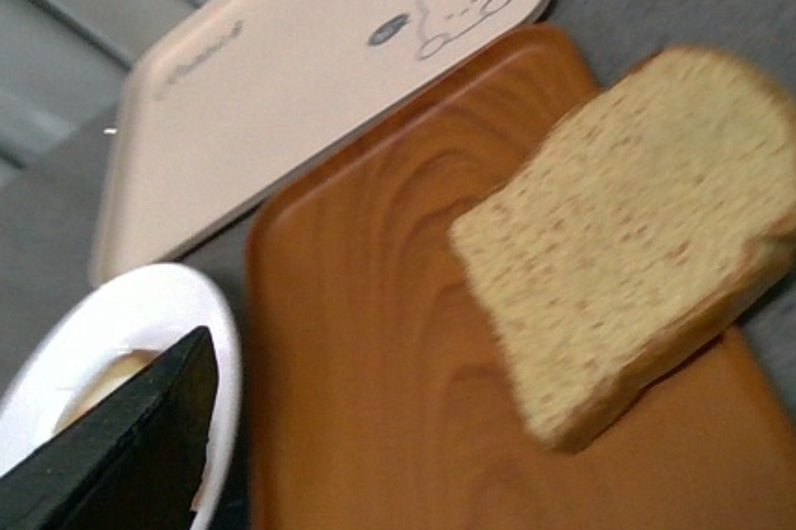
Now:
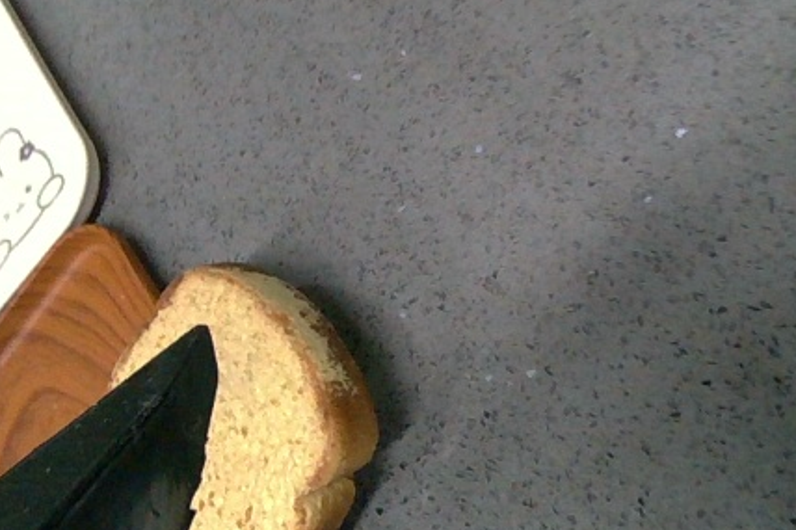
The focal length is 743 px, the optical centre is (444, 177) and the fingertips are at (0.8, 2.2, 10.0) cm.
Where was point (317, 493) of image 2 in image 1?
[771, 240]
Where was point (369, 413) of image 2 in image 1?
out of view
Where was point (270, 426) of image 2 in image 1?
[733, 176]
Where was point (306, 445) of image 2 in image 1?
[774, 194]
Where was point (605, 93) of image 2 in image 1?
out of view
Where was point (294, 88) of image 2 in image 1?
out of view
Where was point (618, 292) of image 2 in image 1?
out of view
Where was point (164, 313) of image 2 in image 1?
[631, 78]
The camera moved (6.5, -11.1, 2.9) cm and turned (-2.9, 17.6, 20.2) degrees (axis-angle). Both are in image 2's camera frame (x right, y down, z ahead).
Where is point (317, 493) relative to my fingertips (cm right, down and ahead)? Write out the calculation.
Same point in image 1: (771, 240)
Lens distortion: small
Corrected for the turn = (771, 240) rotated by (2.9, -17.6, -20.2) degrees = (523, 130)
Disparity in y = 130 - 493 = -363 px
Pixels from centre = 130 - 177 = -47 px
Depth = (focal length * move down - pixels from centre * move ahead) / disparity = (743 * (-11.1) - (-47) * 2.9) / (-363) = (-8247.3 - (-136.3)) / (-363) = -8111 / (-363) = 22.3 cm
Right of the camera = (x - centre x) * depth / focal length = (317 - 444) * 22.3 / 743 = -3.8 cm
Down from the camera = (y - centre y) * depth / focal length = (493 - 177) * 22.3 / 743 = 9.5 cm
Offset = (right, down, depth) - fingertips = (-3.8, 9.5, 22.3) - (0.8, 2.2, 10.0) = (-4.6, 7.3, 12.3) cm
Between the fingers? no
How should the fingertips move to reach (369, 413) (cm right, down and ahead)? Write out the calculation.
Same point in image 1: out of view, so can't triangulate
Estimated depth ≈ 22.8 cm
Right of the camera = (x - centre x) * depth / focal length = (369 - 444) * 22.8 / 743 = -2.3 cm
Down from the camera = (y - centre y) * depth / focal length = (413 - 177) * 22.8 / 743 = 7.2 cm
Offset = (right, down, depth) - fingertips = (-2.3, 7.2, 22.8) - (0.8, 2.2, 10.0) = (-3.1, 5.0, 12.8) cm
Between the fingers? no
